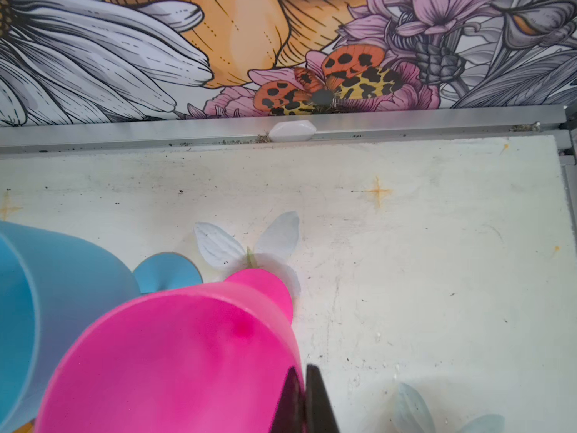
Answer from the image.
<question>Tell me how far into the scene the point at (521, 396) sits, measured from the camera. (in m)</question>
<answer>0.223 meters</answer>
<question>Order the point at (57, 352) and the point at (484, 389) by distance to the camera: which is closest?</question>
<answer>the point at (57, 352)</answer>
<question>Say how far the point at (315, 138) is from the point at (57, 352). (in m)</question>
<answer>0.257 meters</answer>
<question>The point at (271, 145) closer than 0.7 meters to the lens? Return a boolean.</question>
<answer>true</answer>
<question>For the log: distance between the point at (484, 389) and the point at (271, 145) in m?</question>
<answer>0.308 meters</answer>
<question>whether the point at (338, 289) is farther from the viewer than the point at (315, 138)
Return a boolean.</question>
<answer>false</answer>
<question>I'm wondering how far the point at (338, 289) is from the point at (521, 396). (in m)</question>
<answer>0.197 meters</answer>
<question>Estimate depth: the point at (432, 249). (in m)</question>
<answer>0.253 meters</answer>
